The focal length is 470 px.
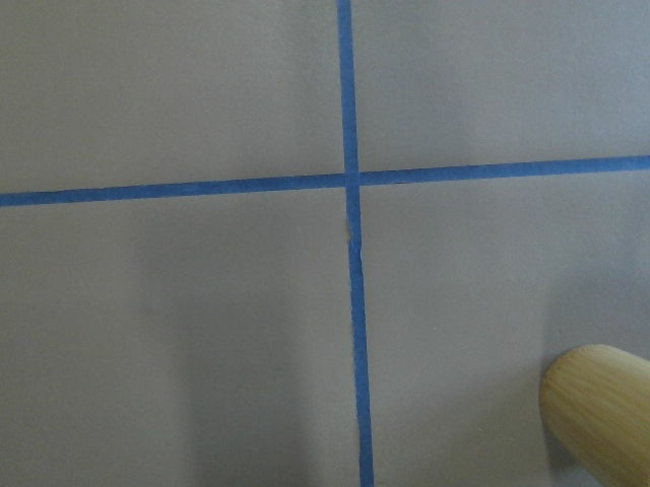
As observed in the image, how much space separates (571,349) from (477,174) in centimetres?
14.5

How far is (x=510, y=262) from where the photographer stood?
343mm

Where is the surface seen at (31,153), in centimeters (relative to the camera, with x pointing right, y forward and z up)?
(-22.4, 35.7, 6.7)

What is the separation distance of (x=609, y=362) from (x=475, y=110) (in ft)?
0.64

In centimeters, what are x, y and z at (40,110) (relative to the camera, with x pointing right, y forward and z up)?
(-21.8, 35.7, 10.1)

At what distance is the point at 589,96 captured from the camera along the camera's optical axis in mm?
340

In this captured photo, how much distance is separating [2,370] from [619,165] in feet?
1.59

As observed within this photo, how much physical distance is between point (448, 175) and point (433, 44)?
0.318 feet

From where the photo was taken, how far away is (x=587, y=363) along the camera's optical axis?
12.24 inches

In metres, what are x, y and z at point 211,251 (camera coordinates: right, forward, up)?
(-0.086, 0.352, -0.007)

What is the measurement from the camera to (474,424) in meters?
0.34

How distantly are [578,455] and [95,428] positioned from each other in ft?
1.10

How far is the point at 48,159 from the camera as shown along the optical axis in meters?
0.36

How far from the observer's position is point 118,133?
354 millimetres

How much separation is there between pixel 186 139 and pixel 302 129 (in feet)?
0.29

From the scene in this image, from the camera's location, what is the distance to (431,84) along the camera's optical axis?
0.34m

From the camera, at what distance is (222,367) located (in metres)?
0.35

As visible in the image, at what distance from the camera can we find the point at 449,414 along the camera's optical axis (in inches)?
13.58
